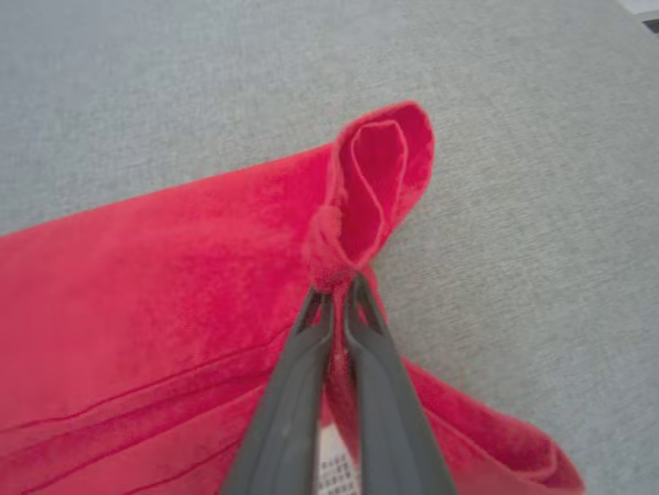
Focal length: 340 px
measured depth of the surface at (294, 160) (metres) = 0.150
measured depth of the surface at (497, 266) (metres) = 0.133
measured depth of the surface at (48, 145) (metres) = 0.162
